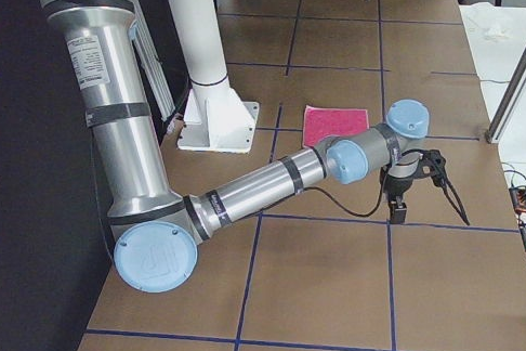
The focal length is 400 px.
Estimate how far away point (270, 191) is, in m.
0.797
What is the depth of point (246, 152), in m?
1.406
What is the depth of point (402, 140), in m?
0.723
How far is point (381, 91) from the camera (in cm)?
162.0
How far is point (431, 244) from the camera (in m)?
1.196
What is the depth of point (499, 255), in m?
1.173
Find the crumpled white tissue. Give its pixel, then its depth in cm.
(491, 34), 204.0 cm
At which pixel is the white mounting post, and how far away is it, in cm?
(215, 118), 136.0 cm
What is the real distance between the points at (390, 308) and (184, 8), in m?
0.977
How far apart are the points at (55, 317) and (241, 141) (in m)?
0.786
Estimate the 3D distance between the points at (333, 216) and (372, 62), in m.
0.856
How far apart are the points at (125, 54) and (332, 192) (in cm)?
82.5
